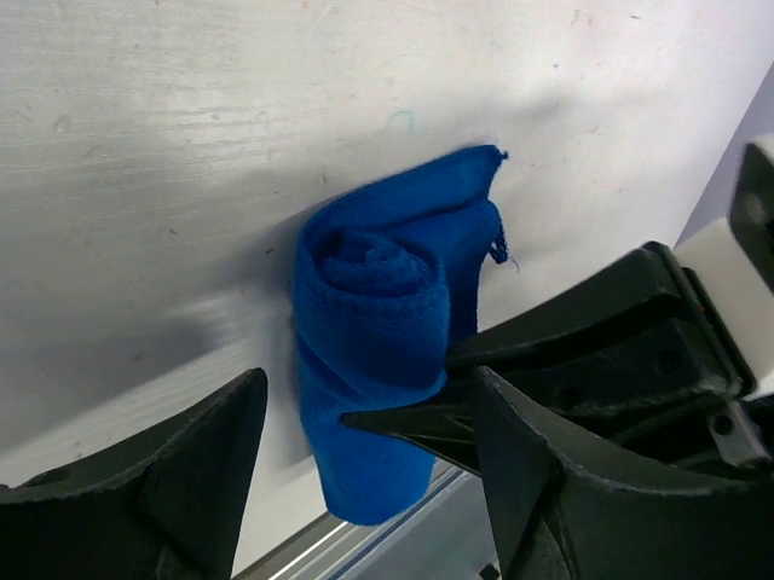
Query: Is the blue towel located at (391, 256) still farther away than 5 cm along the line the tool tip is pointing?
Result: No
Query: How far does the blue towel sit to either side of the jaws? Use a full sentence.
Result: The arm's lateral step to align the jaws with the blue towel is 0.7 cm right.
